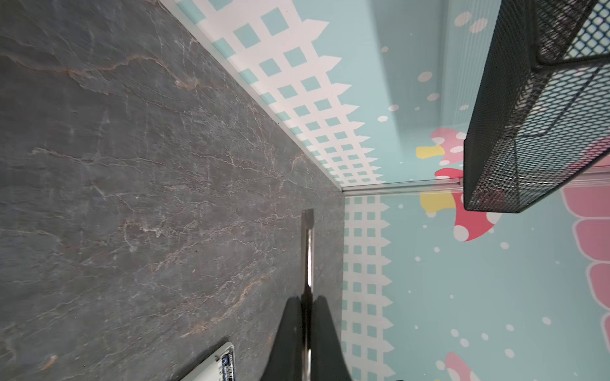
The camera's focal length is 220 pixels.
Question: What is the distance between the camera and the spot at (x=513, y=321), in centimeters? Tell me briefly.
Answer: From the viewpoint of this photo, the spot at (x=513, y=321) is 59.8 centimeters away.

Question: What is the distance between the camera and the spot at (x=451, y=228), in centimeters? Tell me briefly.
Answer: From the viewpoint of this photo, the spot at (x=451, y=228) is 72.1 centimeters away.

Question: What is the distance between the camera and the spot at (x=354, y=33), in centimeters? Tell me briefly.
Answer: From the viewpoint of this photo, the spot at (x=354, y=33) is 31.4 centimeters away.

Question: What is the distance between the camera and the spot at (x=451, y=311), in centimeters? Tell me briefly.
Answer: From the viewpoint of this photo, the spot at (x=451, y=311) is 66.0 centimeters away.

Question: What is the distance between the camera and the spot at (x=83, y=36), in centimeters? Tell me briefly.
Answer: From the viewpoint of this photo, the spot at (x=83, y=36) is 18.8 centimeters away.

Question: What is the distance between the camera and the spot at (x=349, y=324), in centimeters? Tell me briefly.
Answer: From the viewpoint of this photo, the spot at (x=349, y=324) is 77.3 centimeters away.

